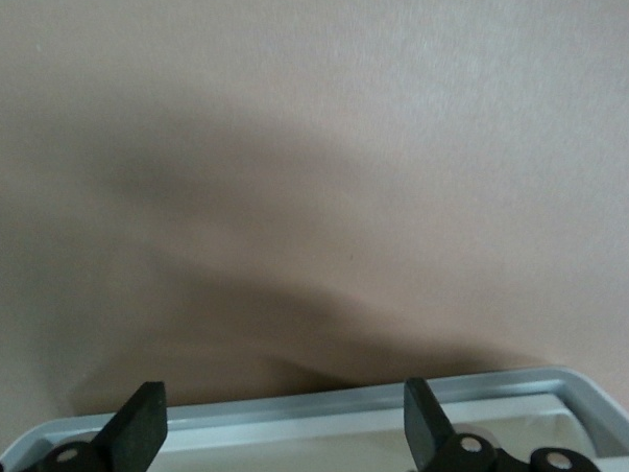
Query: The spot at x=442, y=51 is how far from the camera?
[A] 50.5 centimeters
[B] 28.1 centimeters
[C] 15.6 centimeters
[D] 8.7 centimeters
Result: C
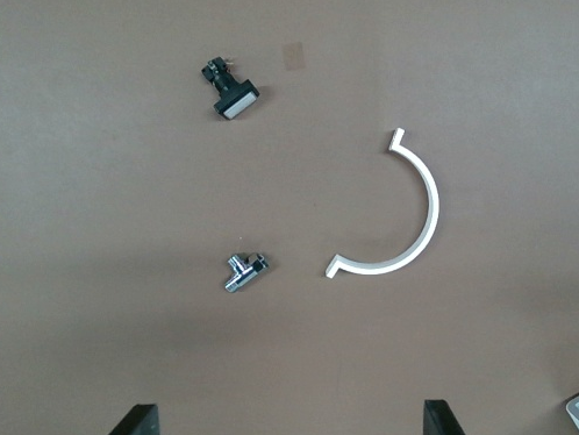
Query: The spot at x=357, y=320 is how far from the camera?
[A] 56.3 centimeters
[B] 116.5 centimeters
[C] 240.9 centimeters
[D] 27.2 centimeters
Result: A
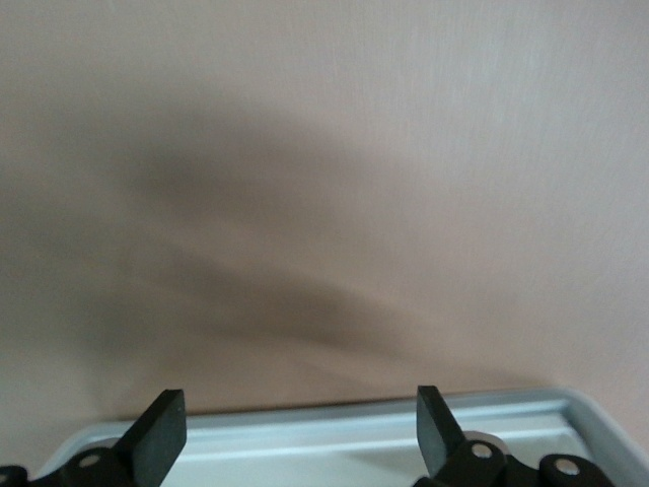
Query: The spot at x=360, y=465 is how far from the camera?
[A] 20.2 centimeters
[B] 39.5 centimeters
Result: A
